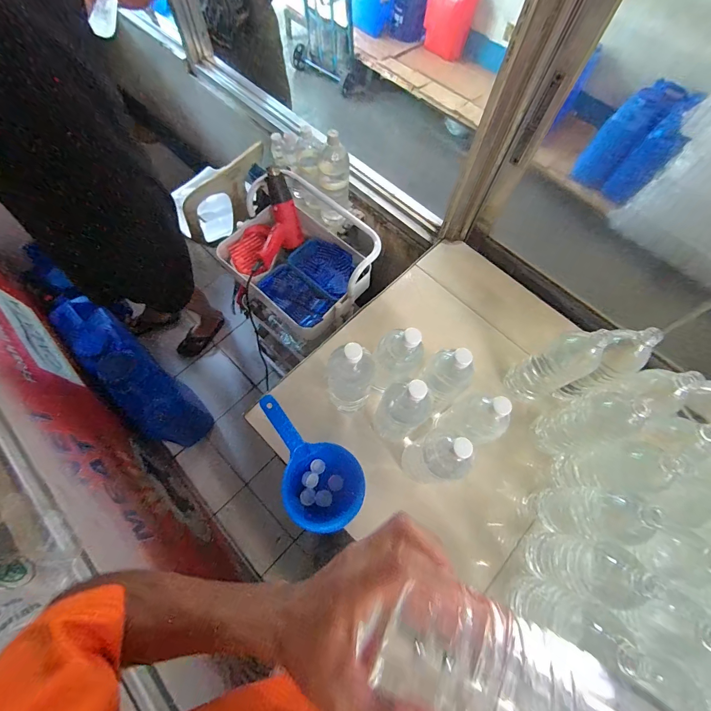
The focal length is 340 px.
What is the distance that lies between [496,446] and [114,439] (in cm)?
113.9

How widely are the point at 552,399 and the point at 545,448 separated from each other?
111 mm

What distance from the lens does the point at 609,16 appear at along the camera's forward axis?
1.762ft

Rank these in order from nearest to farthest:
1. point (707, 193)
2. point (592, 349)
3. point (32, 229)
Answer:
point (592, 349), point (32, 229), point (707, 193)

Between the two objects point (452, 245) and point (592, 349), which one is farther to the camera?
point (452, 245)

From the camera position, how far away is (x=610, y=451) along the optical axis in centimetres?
59.5

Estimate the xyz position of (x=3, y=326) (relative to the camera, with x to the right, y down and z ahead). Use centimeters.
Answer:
(-93.3, -7.7, 90.4)

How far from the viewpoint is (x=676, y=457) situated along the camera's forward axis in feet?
1.65

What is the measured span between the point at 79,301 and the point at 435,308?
1402mm

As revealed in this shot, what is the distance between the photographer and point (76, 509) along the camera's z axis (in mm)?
682

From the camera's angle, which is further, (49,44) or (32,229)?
(32,229)

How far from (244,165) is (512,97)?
0.91 metres

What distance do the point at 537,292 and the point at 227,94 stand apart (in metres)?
1.49

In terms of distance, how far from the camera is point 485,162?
77.0 centimetres

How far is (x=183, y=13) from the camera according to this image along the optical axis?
1222 mm

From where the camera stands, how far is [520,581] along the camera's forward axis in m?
0.64

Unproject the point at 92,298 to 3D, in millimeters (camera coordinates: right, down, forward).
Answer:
(-1065, -229, 1381)

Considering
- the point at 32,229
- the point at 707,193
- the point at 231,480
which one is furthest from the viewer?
the point at 707,193

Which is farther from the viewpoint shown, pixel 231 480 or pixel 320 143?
pixel 231 480

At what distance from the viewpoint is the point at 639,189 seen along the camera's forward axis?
191.4cm

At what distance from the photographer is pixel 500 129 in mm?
705

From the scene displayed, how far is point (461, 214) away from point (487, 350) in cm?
36.9

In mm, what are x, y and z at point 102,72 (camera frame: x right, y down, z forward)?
(-787, -883, 1063)
